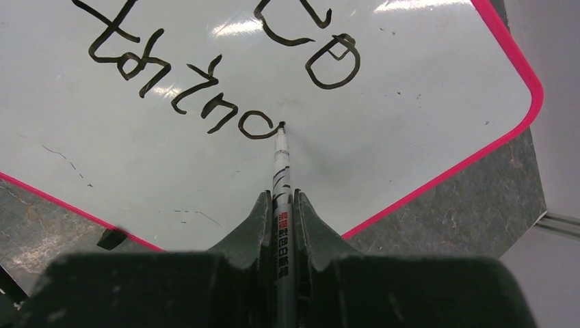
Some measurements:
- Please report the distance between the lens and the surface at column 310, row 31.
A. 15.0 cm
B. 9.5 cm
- A. 15.0 cm
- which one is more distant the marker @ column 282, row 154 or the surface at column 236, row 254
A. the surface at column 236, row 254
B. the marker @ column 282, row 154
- B. the marker @ column 282, row 154
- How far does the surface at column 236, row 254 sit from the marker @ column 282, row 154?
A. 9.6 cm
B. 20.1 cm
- A. 9.6 cm
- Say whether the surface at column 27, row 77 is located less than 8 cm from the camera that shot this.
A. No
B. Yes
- A. No
